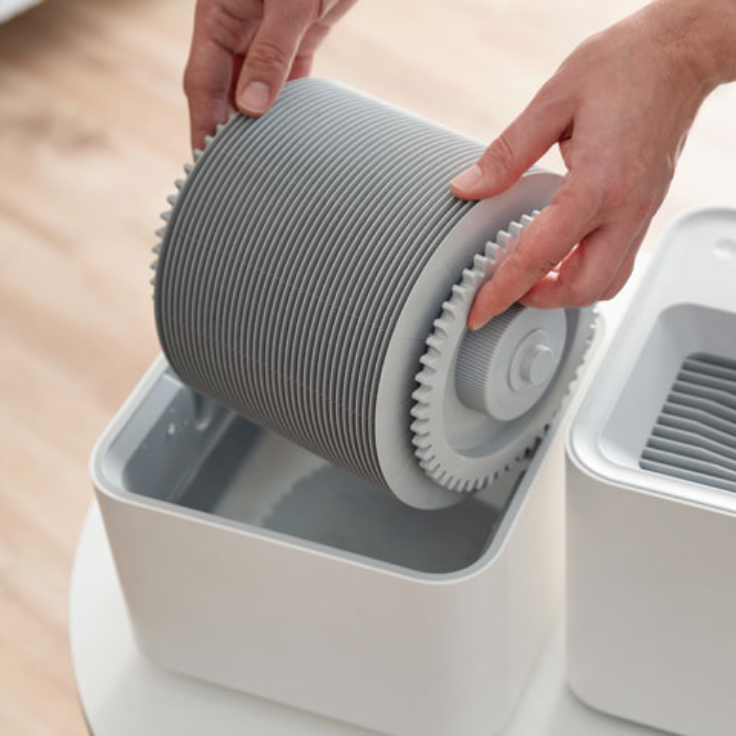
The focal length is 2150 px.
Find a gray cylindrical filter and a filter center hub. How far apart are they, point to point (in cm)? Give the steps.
Gray cylindrical filter: at (358, 295), depth ≈ 113.8 cm
Filter center hub: at (509, 361), depth ≈ 118.0 cm
Offset across the image ≈ 8.8 cm
Depth offset = 118.0 − 113.8 = 4.2 cm
Distance = √(offset across the image² + depth offset²) = √(8.8² + 4.2²) = 9.8 cm
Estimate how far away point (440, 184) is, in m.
1.16
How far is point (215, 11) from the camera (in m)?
1.29
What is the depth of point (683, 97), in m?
1.15
